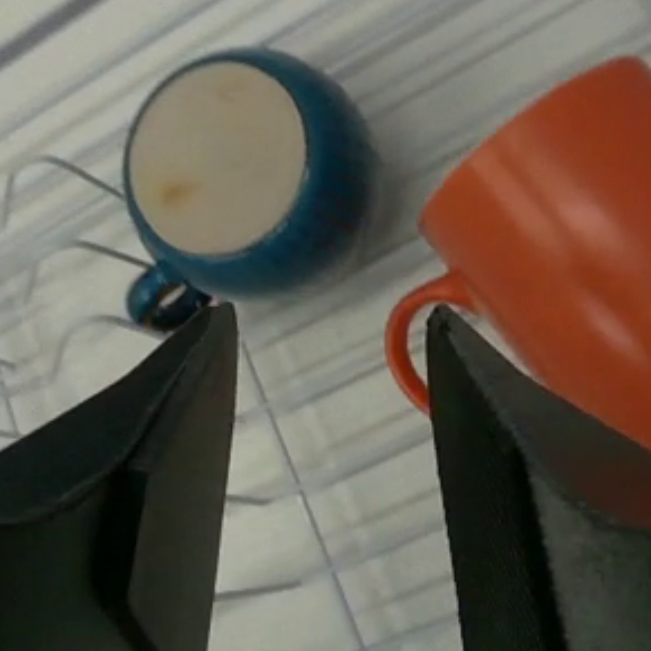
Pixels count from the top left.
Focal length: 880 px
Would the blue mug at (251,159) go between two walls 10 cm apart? Yes.
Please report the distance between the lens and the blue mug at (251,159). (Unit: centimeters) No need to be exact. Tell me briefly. Approximately 27 cm.
